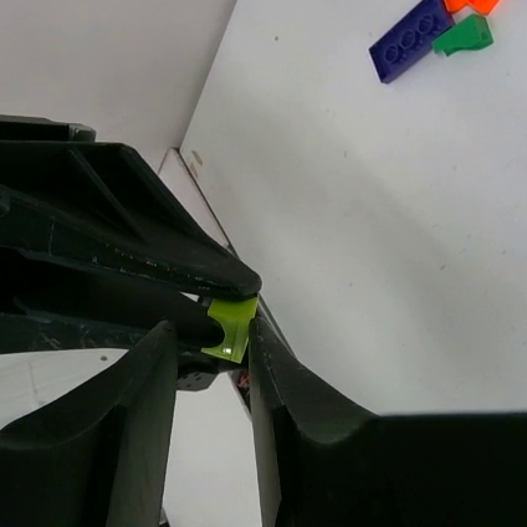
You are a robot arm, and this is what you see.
Looking at this picture, how long is the dark blue brick (cm)? Round it. Just the number. -> 6
